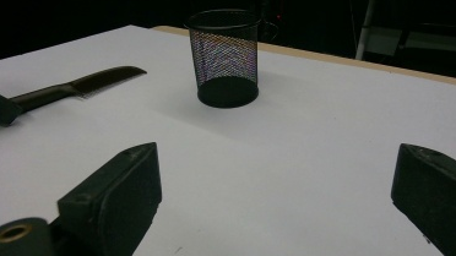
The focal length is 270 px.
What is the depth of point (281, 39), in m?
2.132
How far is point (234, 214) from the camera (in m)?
0.208
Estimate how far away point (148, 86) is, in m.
0.388
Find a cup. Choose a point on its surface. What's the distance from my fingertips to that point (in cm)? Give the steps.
Where the fingertips would meet: pixel (272, 153), depth ≈ 11.2 cm
Cup: pixel (222, 28), depth ≈ 27.4 cm
Ahead = object depth − fingertip depth = 27.4 − 11.2 = 16.2 cm
Right of the fingertips ≈ -3.9 cm
Down from the fingertips ≈ -11.9 cm
Distance = √(ahead² + right² + down²) = √(16.2² + (-3.9)² + (-11.9)²) = 20.5 cm
